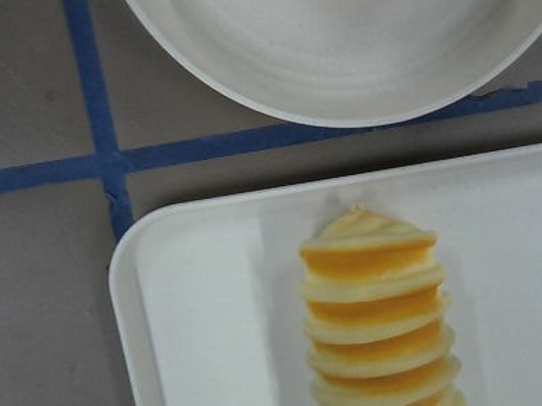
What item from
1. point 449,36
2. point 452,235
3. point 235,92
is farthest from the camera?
point 452,235

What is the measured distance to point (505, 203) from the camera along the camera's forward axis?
293 mm

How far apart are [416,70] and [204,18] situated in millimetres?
88

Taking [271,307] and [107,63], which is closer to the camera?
[107,63]

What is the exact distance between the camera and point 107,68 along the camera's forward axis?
0.888ft

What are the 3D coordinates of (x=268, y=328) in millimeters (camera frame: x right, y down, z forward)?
(-1, 58, 297)

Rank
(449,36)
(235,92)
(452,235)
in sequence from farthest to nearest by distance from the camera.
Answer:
1. (452,235)
2. (449,36)
3. (235,92)

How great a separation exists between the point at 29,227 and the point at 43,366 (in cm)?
6.6

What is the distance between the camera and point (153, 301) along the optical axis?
0.950ft

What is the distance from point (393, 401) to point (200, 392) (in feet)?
0.303

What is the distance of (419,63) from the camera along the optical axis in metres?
0.270

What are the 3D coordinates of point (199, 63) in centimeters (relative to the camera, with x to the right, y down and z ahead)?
(-2.7, -5.3, 24.9)

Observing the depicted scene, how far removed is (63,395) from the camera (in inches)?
11.71

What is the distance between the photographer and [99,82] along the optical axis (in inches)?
10.68

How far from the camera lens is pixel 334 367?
0.265 meters

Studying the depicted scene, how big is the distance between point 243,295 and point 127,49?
117 millimetres

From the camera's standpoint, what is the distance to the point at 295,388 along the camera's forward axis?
0.998ft

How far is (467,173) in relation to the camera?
28.9cm

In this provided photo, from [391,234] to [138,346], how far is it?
12.4 centimetres

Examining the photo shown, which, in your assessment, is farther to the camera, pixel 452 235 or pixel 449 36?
pixel 452 235

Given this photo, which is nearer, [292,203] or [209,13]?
[209,13]

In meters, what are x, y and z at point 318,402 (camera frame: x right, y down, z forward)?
(0.021, 0.088, 0.280)
